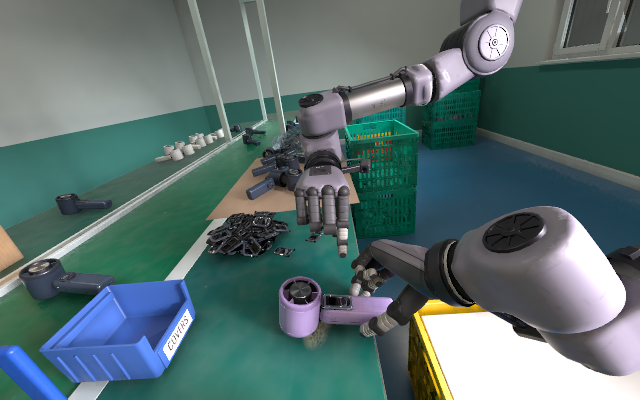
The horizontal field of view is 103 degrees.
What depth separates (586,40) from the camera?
4023mm

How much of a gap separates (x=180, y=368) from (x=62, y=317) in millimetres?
301

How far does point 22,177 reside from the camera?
1.770 meters

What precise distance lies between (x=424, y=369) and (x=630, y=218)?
200.9cm

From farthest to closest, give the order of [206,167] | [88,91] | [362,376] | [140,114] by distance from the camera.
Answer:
[140,114]
[88,91]
[206,167]
[362,376]

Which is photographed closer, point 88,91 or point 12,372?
point 12,372

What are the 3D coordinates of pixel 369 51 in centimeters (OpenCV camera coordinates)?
(77.8, -233.5, 403.6)

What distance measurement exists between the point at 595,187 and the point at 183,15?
17.780ft

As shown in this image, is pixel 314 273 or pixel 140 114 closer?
pixel 314 273

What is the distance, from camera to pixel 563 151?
2.645m

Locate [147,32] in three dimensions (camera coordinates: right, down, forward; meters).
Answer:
(-2.147, -2.085, 3.194)

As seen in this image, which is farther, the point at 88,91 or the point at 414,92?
the point at 88,91

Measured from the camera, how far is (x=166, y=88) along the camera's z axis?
3.459 metres

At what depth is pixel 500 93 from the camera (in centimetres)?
351.8

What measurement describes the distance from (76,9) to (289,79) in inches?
101.38

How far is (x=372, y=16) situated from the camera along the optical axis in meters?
3.845

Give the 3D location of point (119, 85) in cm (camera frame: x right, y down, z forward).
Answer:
(-209.3, -119.5, 267.9)

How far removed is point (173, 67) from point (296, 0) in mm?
2041

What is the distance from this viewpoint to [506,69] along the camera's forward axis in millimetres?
3354

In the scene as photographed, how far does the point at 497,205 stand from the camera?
6.776 ft

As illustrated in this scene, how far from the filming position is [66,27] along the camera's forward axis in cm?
218.3

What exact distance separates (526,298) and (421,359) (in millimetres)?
778

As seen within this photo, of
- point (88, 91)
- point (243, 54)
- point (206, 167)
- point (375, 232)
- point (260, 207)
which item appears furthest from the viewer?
point (243, 54)
